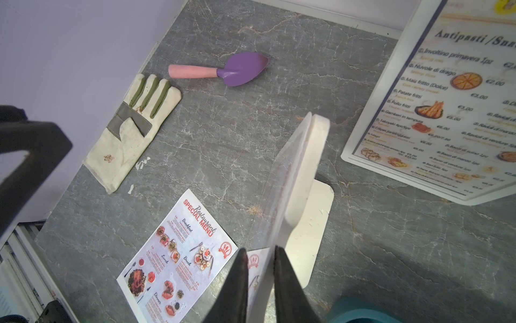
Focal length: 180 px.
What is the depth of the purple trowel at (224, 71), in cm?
39.2
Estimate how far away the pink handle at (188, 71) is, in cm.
39.0
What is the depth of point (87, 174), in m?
0.416
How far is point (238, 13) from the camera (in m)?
0.416
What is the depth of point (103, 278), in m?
0.346
